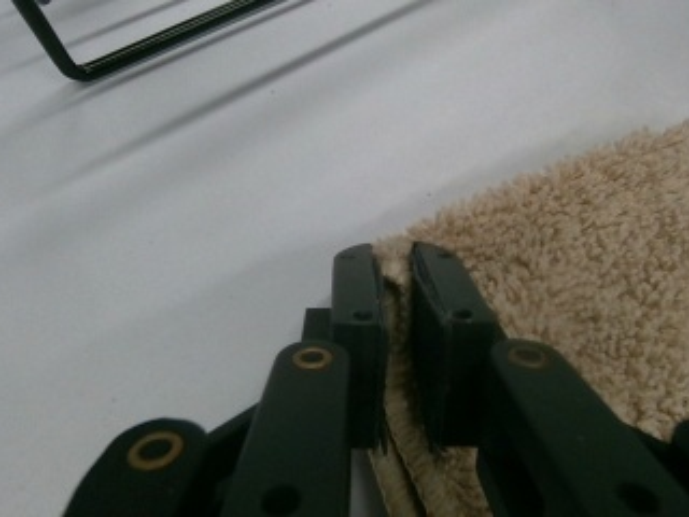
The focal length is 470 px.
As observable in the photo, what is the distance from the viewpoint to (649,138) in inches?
4.65

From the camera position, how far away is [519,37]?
0.152 m

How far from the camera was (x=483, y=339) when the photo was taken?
0.071 m

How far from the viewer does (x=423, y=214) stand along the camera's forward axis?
12.3 cm

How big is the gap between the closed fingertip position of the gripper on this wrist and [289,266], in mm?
24

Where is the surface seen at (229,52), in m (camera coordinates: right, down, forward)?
(-0.033, -0.060, 0.134)

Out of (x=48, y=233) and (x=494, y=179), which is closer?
(x=48, y=233)

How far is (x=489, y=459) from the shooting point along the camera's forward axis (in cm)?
6.9

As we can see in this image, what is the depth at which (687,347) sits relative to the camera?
91 millimetres

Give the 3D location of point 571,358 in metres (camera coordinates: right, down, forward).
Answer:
(0.044, 0.020, 0.091)

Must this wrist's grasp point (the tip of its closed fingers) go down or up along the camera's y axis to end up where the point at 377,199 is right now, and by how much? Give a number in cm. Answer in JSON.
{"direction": "up", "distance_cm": 2.2}

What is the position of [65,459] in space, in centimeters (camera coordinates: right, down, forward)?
(-5.6, 4.0, 9.2)

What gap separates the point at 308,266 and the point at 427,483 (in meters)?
0.056

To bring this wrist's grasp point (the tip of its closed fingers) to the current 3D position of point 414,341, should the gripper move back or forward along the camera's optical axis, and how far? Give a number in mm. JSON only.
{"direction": "back", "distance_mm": 24}

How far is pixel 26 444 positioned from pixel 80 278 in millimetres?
35

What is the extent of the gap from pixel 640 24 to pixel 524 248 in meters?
0.121

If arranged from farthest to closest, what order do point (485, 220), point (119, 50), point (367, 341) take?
point (119, 50), point (485, 220), point (367, 341)

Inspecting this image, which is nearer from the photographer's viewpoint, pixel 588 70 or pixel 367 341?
pixel 367 341

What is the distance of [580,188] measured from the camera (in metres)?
0.105

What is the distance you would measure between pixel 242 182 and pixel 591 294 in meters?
0.085

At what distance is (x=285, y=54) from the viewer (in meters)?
0.136

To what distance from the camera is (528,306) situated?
0.309 ft

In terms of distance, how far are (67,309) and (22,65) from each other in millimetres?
71

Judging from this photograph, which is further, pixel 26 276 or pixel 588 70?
pixel 588 70

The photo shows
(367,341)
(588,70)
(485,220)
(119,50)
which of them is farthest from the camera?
(588,70)

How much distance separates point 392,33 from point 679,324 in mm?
111

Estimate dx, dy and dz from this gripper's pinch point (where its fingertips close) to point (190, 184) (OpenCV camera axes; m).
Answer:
(-0.049, -0.025, 0.005)
